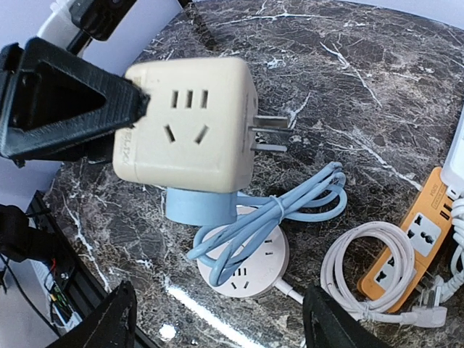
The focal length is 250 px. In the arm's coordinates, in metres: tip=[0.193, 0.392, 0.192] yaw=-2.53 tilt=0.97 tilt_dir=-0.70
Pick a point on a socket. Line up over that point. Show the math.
Socket: at (425, 224)
Where the gripper would land: (284, 293)
Gap right in the picture ≈ 0.155 m
Gap up in the picture ≈ 0.044 m
Picture right, in the arm's axes = (cos(yaw), sin(yaw)) = (cos(-2.53), sin(-2.53)) = (-0.819, -0.574)
Picture up, in the arm's axes = (-sin(yaw), cos(yaw)) = (0.574, -0.819)
Move = gap right × picture right + gap up × picture up = 0.155 × (-0.819, -0.574) + 0.044 × (0.574, -0.819) = (-0.102, -0.125) m
New position = tip + move = (0.193, 0.392) + (-0.102, -0.125) = (0.091, 0.267) m
Length of the move = √((-0.102)² + (-0.125)²) = 0.161 m
Lined up before moving (within 0.02 m)? 0.161 ≥ 0.02, so no
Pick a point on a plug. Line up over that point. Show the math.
Plug: at (192, 146)
Where the gripper would land: (284, 293)
Gap right in the picture ≈ -0.002 m
Gap up in the picture ≈ 0.056 m
Picture right, in the arm's axes = (cos(yaw), sin(yaw)) = (cos(-2.53), sin(-2.53)) = (-0.819, -0.574)
Picture up, in the arm's axes = (-sin(yaw), cos(yaw)) = (0.574, -0.819)
Move = gap right × picture right + gap up × picture up = -0.002 × (-0.819, -0.574) + 0.056 × (0.574, -0.819) = (0.034, -0.045) m
New position = tip + move = (0.193, 0.392) + (0.034, -0.045) = (0.227, 0.347) m
Length of the move = √(0.034² + (-0.045)²) = 0.056 m
Lined up before moving (within 0.02 m)? 0.056 ≥ 0.02, so no
